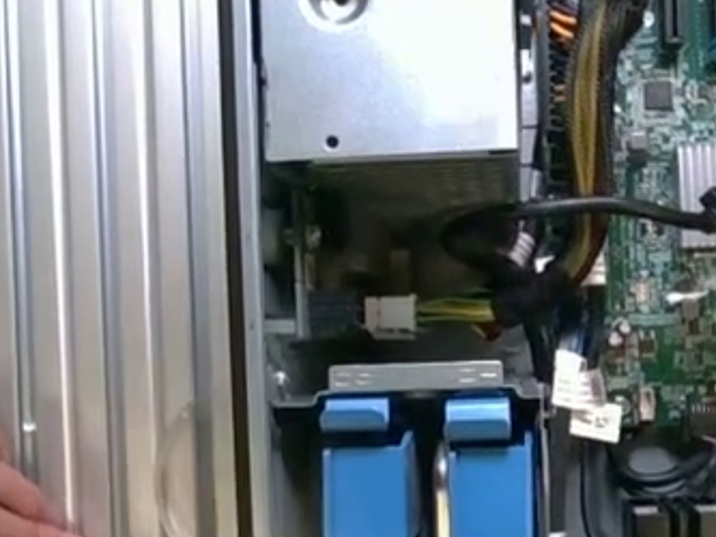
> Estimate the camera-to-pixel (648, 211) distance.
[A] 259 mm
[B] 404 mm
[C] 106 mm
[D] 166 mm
[A]
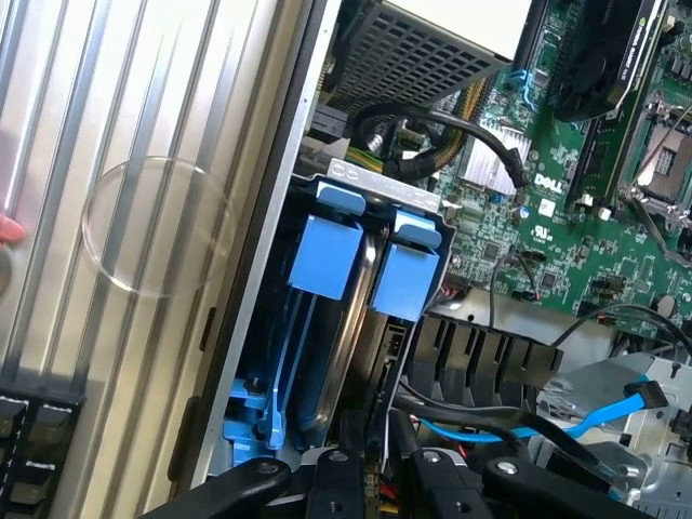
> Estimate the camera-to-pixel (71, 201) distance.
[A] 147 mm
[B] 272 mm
[B]
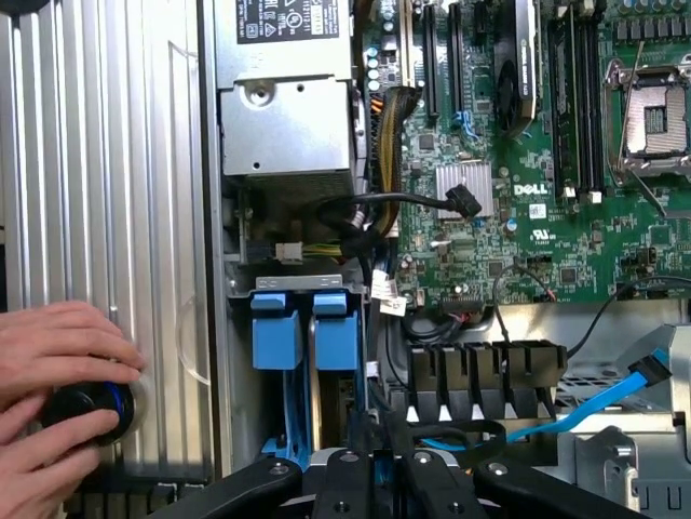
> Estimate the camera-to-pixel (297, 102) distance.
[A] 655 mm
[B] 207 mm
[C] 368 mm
[B]
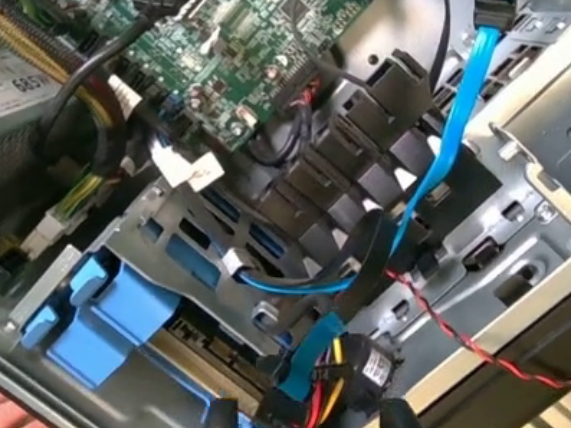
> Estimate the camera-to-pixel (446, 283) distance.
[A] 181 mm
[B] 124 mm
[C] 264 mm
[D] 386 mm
[C]
